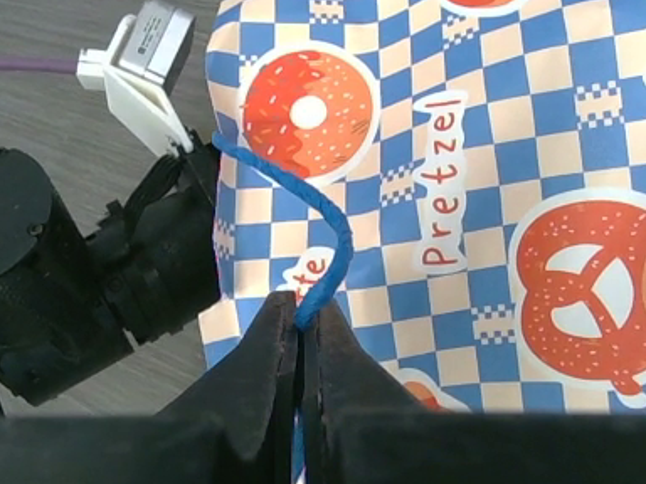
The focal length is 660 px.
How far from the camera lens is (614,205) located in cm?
18.5

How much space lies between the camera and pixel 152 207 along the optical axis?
282 millimetres

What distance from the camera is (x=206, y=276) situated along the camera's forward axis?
27.9 centimetres

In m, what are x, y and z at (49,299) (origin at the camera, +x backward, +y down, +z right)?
(-0.220, 0.019, -0.092)

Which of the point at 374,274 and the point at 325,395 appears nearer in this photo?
the point at 325,395

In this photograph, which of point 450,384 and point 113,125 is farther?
point 113,125

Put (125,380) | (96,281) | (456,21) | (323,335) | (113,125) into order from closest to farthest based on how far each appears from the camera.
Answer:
(323,335) < (456,21) < (96,281) < (125,380) < (113,125)

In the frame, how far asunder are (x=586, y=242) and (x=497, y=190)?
0.03 meters

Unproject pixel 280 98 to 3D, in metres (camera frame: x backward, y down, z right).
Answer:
(-0.214, -0.047, -0.014)

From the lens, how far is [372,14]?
8.70 inches

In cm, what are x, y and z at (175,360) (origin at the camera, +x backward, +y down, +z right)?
(-42.2, 7.6, -9.4)

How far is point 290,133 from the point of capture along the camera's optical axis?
8.46 inches

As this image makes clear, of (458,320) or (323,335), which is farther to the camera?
(458,320)

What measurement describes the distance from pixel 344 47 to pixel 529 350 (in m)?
0.11

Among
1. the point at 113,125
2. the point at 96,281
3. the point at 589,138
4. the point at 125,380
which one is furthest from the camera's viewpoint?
the point at 113,125

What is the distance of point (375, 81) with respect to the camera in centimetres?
21.4

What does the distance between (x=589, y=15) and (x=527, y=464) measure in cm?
18.8

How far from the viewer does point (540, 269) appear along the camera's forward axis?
19.1cm

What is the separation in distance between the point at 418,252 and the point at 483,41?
68 millimetres

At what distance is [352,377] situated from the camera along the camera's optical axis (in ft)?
0.31

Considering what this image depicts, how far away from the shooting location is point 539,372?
0.19 metres

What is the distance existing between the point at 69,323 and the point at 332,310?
0.456 feet

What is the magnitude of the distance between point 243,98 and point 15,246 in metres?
0.09
